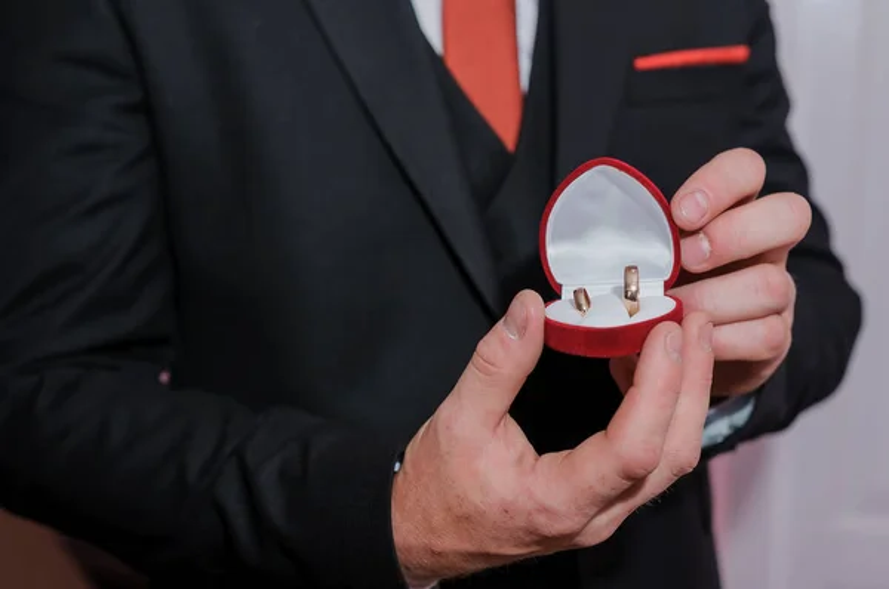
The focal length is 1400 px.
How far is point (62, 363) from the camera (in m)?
0.985
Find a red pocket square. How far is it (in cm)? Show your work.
Location: (694, 58)
Endpoints: (633, 64), (748, 52)
Size in pixels = √((748 − 633)² + (64 − 52)²) = 116 px
Physical size ≈ 9.5 cm
Distance = focal length × physical size ÷ size in pixels = 1400 × 9.5 ÷ 116 = 114.7 cm
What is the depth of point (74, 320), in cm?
98.5
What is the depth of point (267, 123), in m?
1.029
